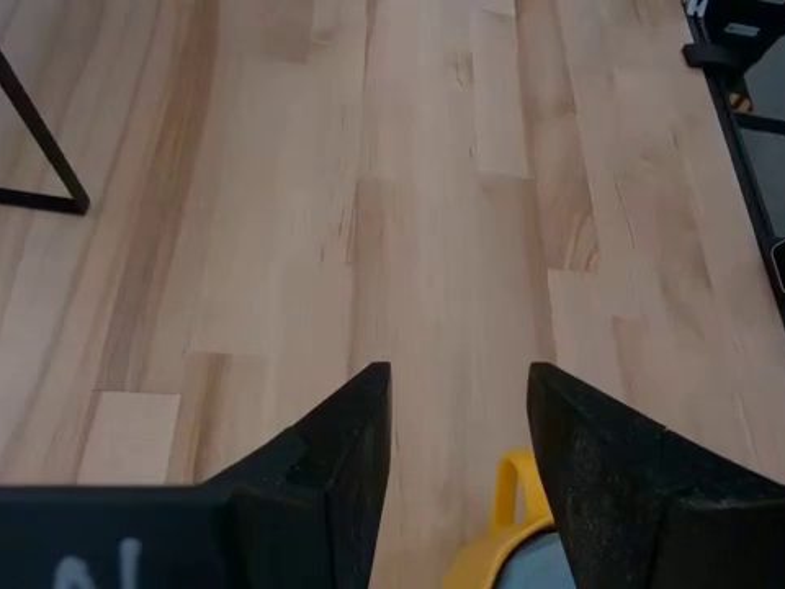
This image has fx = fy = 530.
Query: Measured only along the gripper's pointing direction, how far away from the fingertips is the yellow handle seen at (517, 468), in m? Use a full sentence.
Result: In the gripper's forward direction, the gap from the tips to the yellow handle seen at (517, 468) measures 0.108 m.
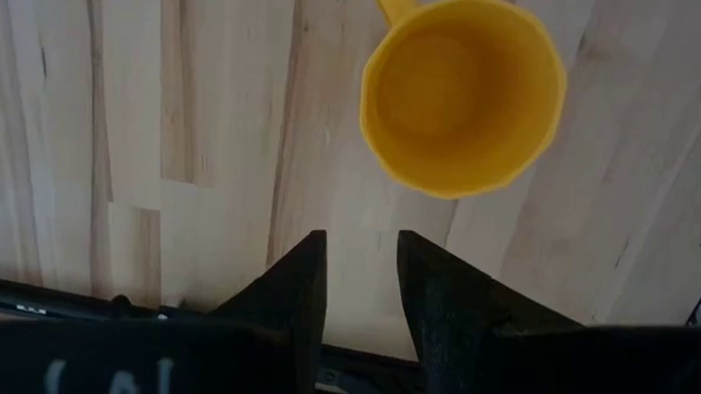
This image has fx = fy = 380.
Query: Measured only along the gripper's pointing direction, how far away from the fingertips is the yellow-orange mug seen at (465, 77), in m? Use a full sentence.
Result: In the gripper's forward direction, the gap from the tips to the yellow-orange mug seen at (465, 77) measures 0.163 m.
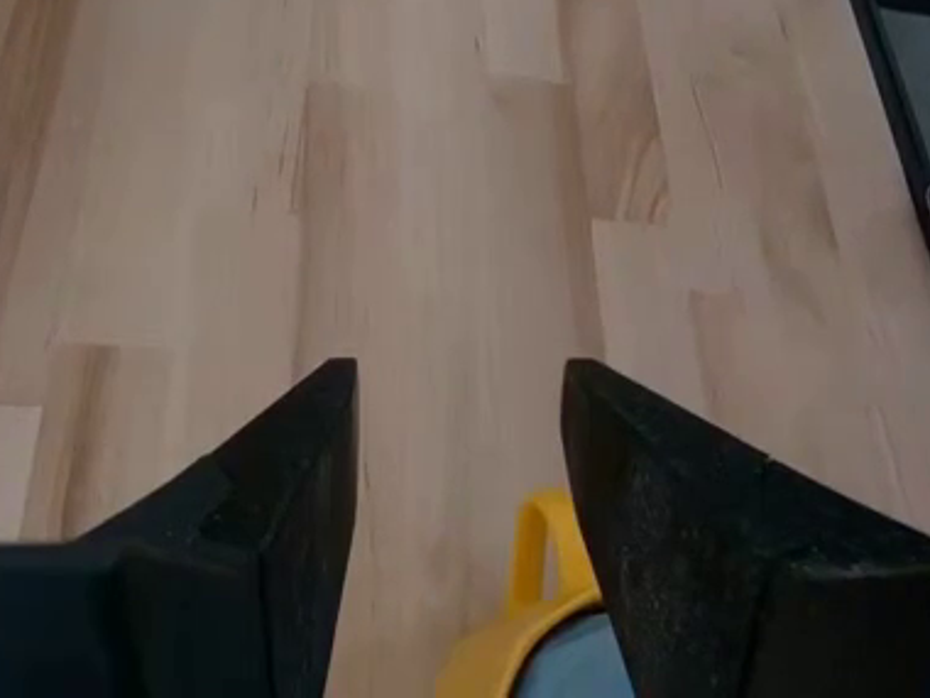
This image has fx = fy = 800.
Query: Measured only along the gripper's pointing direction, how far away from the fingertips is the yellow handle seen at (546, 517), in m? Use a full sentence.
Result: In the gripper's forward direction, the gap from the tips to the yellow handle seen at (546, 517) measures 0.108 m.
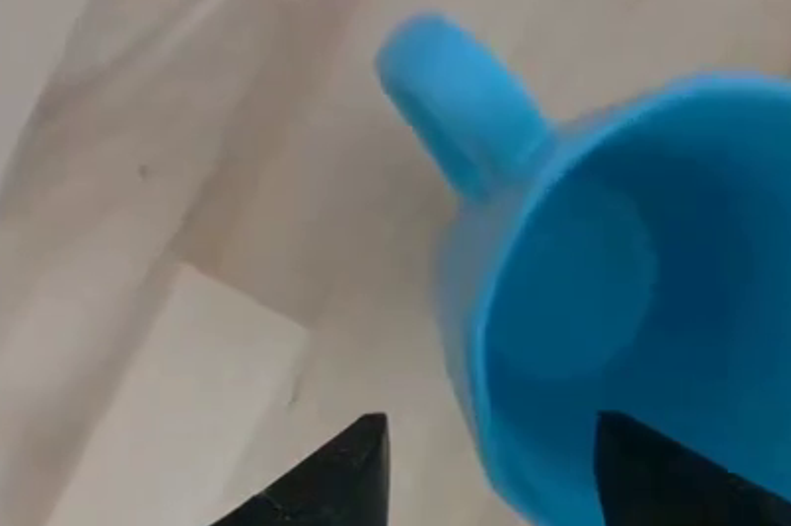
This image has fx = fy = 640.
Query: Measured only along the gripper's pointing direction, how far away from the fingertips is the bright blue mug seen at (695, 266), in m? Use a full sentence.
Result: In the gripper's forward direction, the gap from the tips to the bright blue mug seen at (695, 266) measures 0.074 m.
